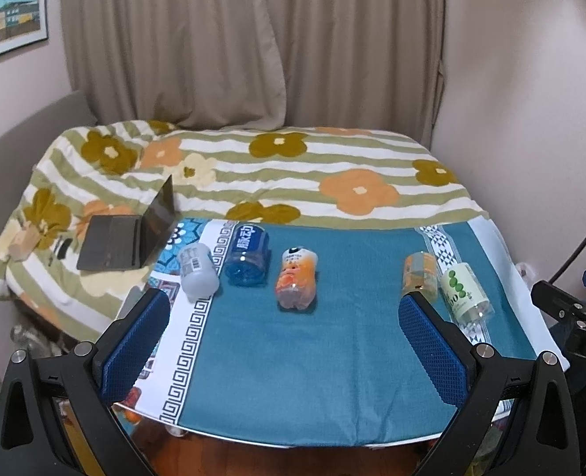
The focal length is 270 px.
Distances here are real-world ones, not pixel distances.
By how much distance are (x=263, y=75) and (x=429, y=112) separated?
94.6cm

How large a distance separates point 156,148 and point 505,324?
145.7cm

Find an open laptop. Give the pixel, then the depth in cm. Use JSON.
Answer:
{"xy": [129, 235], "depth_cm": 78.3}

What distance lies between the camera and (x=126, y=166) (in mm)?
1061

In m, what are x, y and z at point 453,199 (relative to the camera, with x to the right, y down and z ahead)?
(0.586, -0.129, 0.860)

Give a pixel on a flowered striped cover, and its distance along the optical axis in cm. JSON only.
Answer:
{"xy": [270, 164], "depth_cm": 106.2}

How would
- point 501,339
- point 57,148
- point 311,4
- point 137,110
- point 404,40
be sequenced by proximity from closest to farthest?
point 501,339, point 57,148, point 311,4, point 404,40, point 137,110

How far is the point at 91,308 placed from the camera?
60.2cm

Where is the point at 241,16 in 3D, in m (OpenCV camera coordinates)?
(-0.241, -1.043, 0.960)

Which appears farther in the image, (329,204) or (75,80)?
(75,80)

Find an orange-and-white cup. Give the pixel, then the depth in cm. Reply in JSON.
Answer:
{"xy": [297, 279], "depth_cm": 37.7}

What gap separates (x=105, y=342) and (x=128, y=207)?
0.999 metres

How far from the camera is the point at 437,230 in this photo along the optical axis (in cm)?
55.3

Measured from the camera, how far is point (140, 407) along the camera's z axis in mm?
269

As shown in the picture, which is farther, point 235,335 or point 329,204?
point 329,204

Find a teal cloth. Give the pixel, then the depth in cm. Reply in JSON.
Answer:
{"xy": [288, 354], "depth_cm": 35.1}

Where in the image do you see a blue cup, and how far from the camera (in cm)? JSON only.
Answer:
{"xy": [247, 256], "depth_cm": 40.6}

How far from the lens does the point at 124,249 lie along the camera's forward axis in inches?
28.67

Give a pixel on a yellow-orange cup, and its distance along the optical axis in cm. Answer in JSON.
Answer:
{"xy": [420, 275], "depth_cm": 37.7}

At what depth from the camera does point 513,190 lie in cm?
78.5

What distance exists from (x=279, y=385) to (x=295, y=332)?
0.084 metres

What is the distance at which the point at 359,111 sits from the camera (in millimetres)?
1412

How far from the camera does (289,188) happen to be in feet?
3.125
